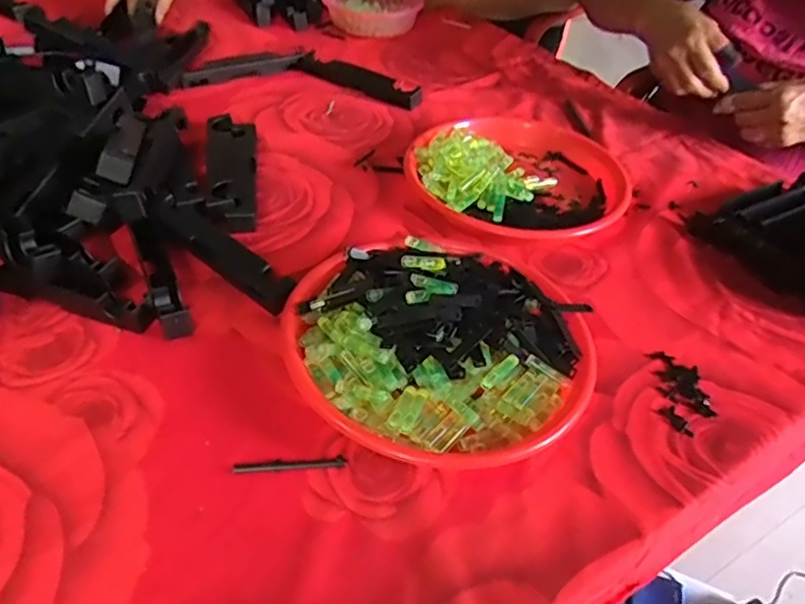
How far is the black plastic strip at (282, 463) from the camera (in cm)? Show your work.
Endpoints: (231, 468), (347, 461)
Actual size ≈ 8.3 cm
Size in pixels = √((347 - 231)² + (468 - 461)²) = 116 px
Focal length ≈ 630 px
Depth = focal length · actual size / size in pixels = 630 · 8.3 / 116 = 45.1 cm
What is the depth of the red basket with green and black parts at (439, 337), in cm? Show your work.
Endpoints: (283, 347), (594, 347)
Actual size ≈ 25.4 cm
Size in pixels = 594 - 283 = 311 px
Depth = focal length · actual size / size in pixels = 630 · 25.4 / 311 = 51.5 cm
